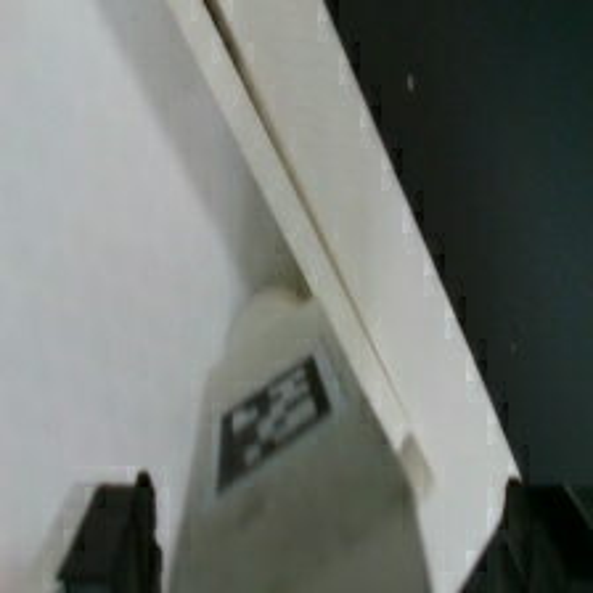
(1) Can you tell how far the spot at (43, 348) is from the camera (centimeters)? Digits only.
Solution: 12.6
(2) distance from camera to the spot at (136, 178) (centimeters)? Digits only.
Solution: 12.5
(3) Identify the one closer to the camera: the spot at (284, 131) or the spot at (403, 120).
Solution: spot at (284, 131)
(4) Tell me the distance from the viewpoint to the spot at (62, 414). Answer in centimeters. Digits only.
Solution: 12.8
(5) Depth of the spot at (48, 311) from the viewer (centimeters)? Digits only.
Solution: 12.5
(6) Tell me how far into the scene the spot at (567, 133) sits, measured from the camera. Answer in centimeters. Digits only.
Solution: 14.7
